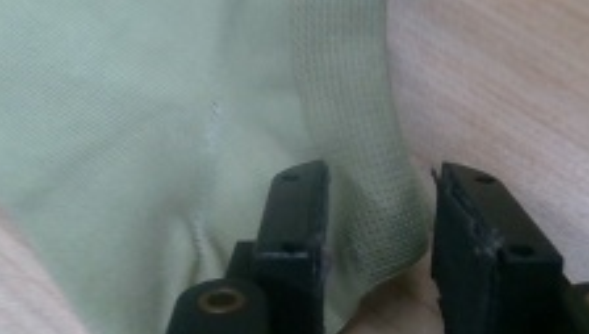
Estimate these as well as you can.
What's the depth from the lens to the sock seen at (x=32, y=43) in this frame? 120 mm
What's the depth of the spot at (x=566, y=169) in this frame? 122 mm
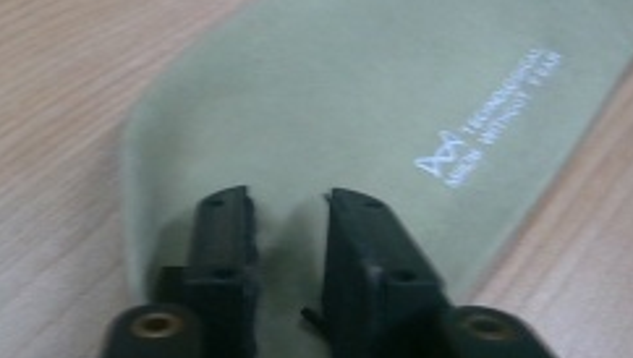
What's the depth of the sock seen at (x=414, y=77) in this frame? 123 mm
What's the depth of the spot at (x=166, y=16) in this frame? 133 mm
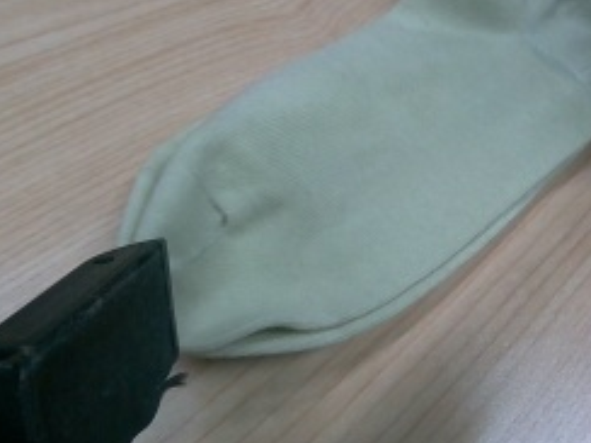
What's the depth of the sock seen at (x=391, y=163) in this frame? 153 mm
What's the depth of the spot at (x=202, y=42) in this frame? 174 mm
